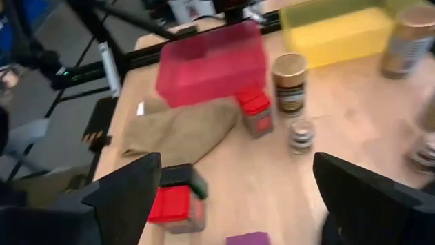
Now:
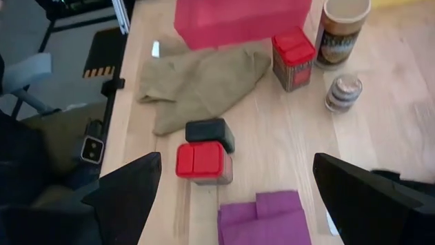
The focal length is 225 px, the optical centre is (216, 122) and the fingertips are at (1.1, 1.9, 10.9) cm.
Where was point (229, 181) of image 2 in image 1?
[202, 227]
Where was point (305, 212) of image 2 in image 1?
out of view
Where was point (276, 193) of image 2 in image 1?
[246, 235]
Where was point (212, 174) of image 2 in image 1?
[180, 217]
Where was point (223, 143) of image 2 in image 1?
[192, 187]
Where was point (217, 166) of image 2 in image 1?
[183, 208]
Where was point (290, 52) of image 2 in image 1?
[248, 103]
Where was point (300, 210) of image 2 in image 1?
out of view
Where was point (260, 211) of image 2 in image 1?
out of view
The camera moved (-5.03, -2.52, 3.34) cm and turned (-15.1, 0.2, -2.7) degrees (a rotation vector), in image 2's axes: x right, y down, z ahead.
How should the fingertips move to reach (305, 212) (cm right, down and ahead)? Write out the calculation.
In image 1: out of view, so can't triangulate
Depth by eye: about 29.9 cm
Right of the camera: about 11.9 cm
Down from the camera: about 12.1 cm
Offset = (right, down, depth) - fingertips = (11.9, 12.1, 29.9) - (1.1, 1.9, 10.9) = (10.8, 10.2, 19.0) cm
Between the fingers? no
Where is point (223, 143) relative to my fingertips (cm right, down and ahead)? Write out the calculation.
In image 1: (192, 187)
Lens distortion: small
With the camera's turn undone = (192, 187) rotated by (15.1, -0.2, 2.7) degrees = (191, 125)
Parallax in x = 191 - 223 = -32 px
Pixels from centre = 191 - 216 = -25 px
Depth = (focal length * move right - pixels from centre * move ahead) / parallax = (225 * (-5.03) - (-25) * 3.34) / (-32) = (-1131.75 - (-83.5)) / (-32) = -1048.25 / (-32) = 32.8 cm
Right of the camera = (x - centre x) * depth / focal length = (223 - 216) * 32.8 / 225 = 1.0 cm
Down from the camera = (y - centre y) * depth / focal length = (143 - 122) * 32.8 / 225 = 3.1 cm
Offset = (right, down, depth) - fingertips = (1.0, 3.1, 32.8) - (1.1, 1.9, 10.9) = (-0.1, 1.2, 21.9) cm
Between the fingers? no
